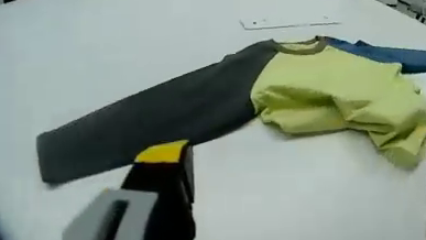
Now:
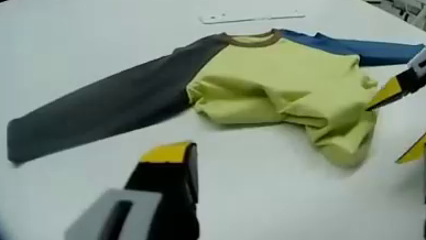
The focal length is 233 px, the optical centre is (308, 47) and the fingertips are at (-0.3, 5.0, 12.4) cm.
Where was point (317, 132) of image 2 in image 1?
[383, 137]
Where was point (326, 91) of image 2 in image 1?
[389, 99]
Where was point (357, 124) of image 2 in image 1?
[415, 129]
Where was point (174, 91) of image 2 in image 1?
[238, 102]
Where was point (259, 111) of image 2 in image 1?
[327, 120]
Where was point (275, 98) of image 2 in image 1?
[343, 106]
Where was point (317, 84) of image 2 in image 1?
[375, 91]
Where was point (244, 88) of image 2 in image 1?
[309, 97]
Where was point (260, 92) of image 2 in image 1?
[326, 101]
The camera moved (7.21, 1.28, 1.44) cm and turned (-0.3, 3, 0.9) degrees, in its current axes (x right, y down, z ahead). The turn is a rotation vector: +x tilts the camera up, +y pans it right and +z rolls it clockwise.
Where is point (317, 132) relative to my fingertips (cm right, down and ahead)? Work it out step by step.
Match in image 1: (383, 137)
Lens distortion: too large to triangulate
Depth by eye ≈ 25.9 cm
Right of the camera ≈ 1.1 cm
Down from the camera ≈ 10.0 cm
From the fingertips = (right, down, depth) - fingertips = (1.1, 10.0, 25.9) - (-0.3, 5.0, 12.4) = (1.4, 5.0, 13.5) cm
Is that point where the fingertips would close? no
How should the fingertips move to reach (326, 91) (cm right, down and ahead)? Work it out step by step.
Match in image 1: (389, 99)
Lens distortion: too large to triangulate
Depth by eye ≈ 29.9 cm
Right of the camera ≈ 2.4 cm
Down from the camera ≈ 5.8 cm
From the fingertips = (right, down, depth) - fingertips = (2.4, 5.8, 29.9) - (-0.3, 5.0, 12.4) = (2.7, 0.8, 17.5) cm
Is that point where the fingertips would close? no
